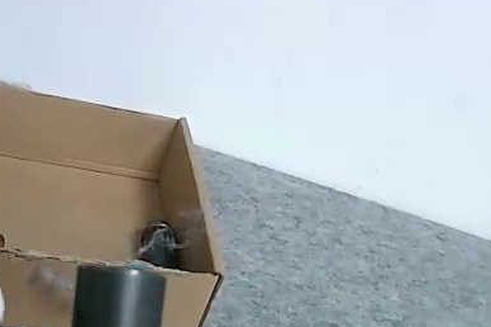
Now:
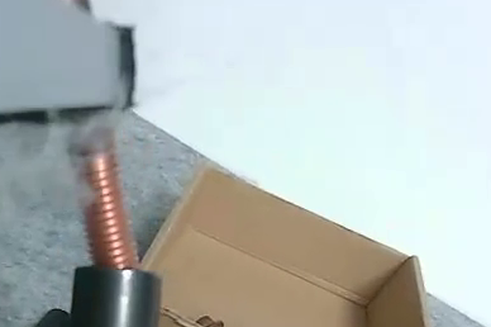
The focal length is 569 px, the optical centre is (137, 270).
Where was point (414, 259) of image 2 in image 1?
[182, 120]
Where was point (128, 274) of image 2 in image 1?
moved
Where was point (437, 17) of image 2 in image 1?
out of view
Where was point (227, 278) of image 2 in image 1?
[10, 190]
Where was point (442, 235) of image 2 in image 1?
[213, 92]
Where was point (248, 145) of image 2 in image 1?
[9, 46]
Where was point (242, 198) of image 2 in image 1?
[1, 102]
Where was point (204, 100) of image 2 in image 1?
out of view
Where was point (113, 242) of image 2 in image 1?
moved
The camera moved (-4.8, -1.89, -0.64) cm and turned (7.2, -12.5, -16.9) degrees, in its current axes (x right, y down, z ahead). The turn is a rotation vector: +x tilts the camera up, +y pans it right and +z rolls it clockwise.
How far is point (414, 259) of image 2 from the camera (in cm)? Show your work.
Match in image 1: (182, 120)
Lens distortion: small
Corrected for the turn = (182, 120) rotated by (-7.2, 12.5, 16.9) degrees = (340, 227)
Parallax in x = 340 - 414 = -74 px
Pixels from centre = 340 - 137 = 203 px
Depth = (focal length × move right - pixels from centre × move ahead) / parallax = (569 × (-4.8) - 203 × (-0.64)) / (-74) = (-2731.2 - (-129.92)) / (-74) = -2601.28 / (-74) = 35.2 cm
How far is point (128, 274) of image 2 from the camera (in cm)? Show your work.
Match in image 1: it moved, so can't triangulate
Depth by eye ≈ 11.9 cm
